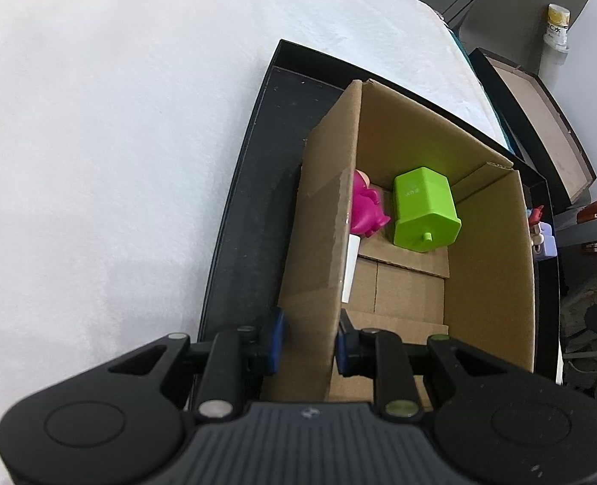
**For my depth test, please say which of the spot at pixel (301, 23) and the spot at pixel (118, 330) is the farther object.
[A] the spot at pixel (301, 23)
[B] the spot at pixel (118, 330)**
A

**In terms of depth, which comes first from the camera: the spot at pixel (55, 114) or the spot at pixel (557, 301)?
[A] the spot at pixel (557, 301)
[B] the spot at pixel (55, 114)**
B

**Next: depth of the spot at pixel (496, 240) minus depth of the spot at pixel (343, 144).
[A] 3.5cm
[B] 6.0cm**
B

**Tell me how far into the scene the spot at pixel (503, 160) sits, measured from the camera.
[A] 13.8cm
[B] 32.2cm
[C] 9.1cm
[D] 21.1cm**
D

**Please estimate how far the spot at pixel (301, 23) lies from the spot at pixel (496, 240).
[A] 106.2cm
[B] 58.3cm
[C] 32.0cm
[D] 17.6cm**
C

